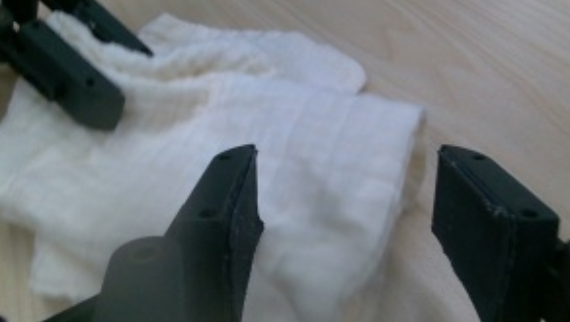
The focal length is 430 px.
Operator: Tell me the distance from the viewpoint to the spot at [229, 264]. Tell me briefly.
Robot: Somewhere near 7.2 centimeters.
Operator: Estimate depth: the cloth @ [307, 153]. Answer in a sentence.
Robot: It's about 12.2 centimeters away.
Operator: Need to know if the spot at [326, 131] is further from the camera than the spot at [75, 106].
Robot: no
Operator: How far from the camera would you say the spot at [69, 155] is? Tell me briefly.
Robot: Depth: 14.6 centimeters.
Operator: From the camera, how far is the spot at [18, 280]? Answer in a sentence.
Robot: The camera is 16.7 centimeters from the spot at [18, 280].
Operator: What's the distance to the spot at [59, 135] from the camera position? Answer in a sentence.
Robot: It's 15.0 centimeters away.
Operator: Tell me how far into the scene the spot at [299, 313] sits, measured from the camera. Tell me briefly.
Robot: Close to 12.5 centimeters.
